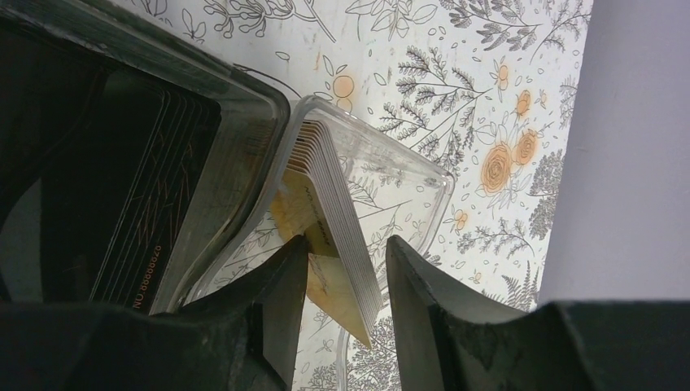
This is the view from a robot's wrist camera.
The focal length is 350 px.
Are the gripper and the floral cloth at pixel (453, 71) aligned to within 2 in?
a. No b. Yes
a.
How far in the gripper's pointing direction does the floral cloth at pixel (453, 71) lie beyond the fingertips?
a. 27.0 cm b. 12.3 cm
b.
